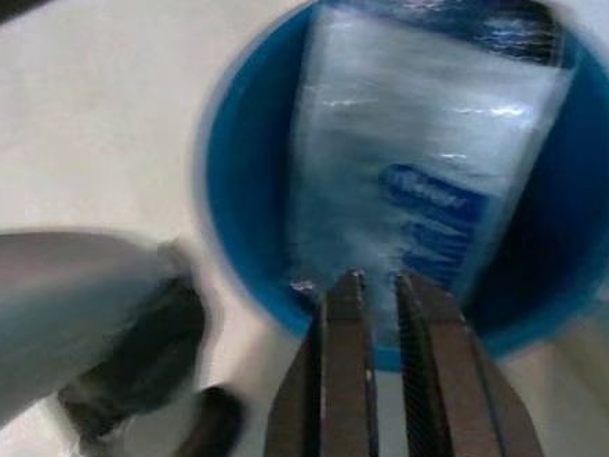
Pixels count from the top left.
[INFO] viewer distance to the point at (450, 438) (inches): 2.7
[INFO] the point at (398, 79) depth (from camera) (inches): 16.8
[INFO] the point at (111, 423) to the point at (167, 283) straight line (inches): 3.8
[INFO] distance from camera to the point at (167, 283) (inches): 12.5
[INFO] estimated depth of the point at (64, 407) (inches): 13.5
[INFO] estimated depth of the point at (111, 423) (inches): 13.6
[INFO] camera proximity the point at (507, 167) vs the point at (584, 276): point at (584, 276)
